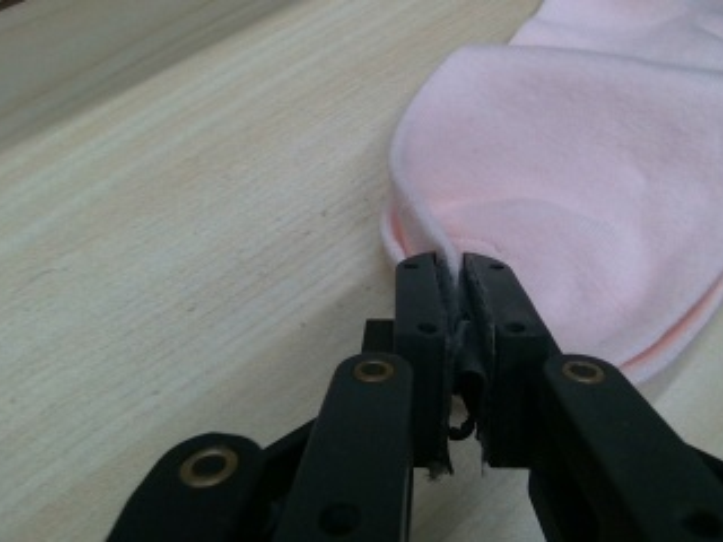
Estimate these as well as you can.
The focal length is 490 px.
Seen from the camera, of the point at (37, 66) and the point at (376, 405) the further one is the point at (37, 66).
The camera is separated from the point at (220, 39) by 14.3 cm.
The point at (220, 39) lies at a distance from the point at (143, 258) of about 6.8 cm.
From the lens, the point at (459, 62) is about 12.7 cm away.
The point at (602, 249) lies at a distance from the point at (376, 405) of about 7.5 cm.
